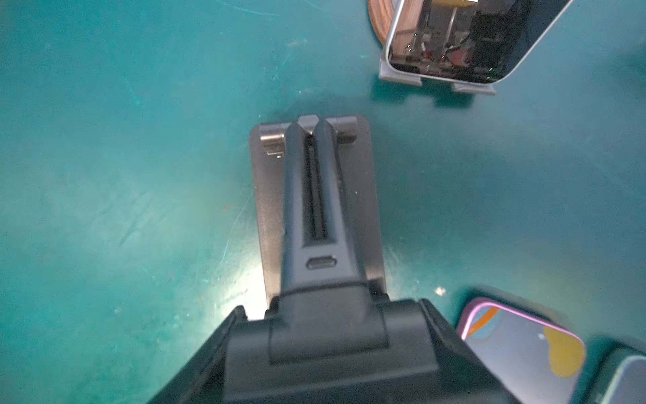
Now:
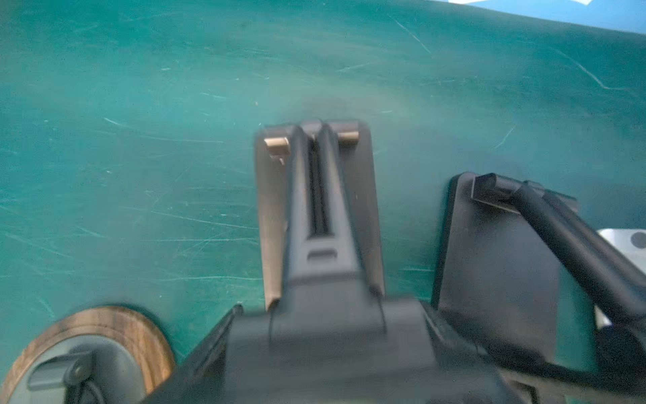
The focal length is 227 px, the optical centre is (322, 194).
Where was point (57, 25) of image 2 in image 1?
out of view
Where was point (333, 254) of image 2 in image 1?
moved
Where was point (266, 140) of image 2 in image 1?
moved
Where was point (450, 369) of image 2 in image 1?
on the gripper
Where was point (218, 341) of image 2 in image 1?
on the gripper
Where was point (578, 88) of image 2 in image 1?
out of view
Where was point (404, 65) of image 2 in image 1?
out of view
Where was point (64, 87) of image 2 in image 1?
out of view
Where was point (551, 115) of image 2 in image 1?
out of view
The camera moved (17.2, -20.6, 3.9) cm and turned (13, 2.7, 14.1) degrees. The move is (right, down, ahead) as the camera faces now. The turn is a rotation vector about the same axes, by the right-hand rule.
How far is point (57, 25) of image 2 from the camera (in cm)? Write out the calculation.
In image 1: out of view, so can't triangulate
Estimated depth: about 18.2 cm
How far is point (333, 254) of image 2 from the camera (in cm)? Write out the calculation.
In image 1: it moved, so can't triangulate
Estimated depth: about 7.8 cm
